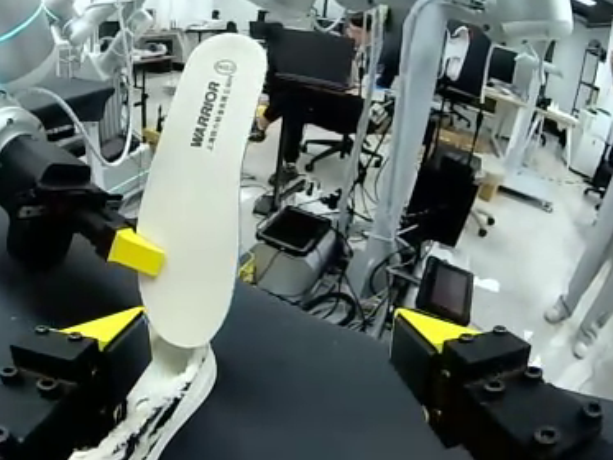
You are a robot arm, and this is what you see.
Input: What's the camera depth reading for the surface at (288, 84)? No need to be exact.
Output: 1592 mm.
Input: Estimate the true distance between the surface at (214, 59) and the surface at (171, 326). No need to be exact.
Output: 209 mm.
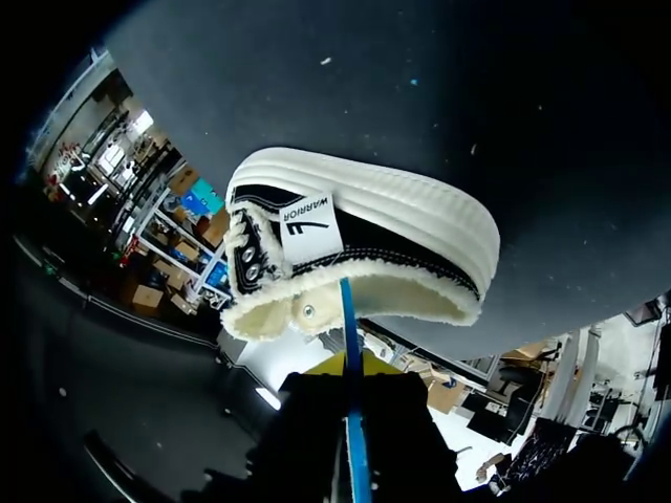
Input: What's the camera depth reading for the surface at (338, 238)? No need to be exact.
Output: 106 mm.
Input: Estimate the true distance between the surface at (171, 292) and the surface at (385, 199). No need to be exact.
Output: 3526 mm.
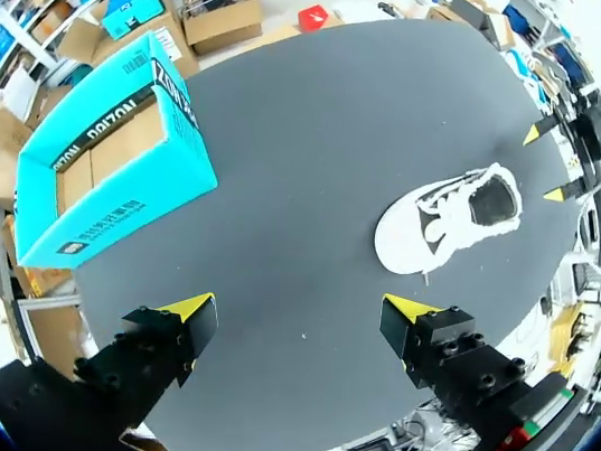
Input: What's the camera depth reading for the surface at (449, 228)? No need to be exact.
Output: 225 mm.
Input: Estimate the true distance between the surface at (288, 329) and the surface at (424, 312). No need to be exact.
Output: 236 mm.
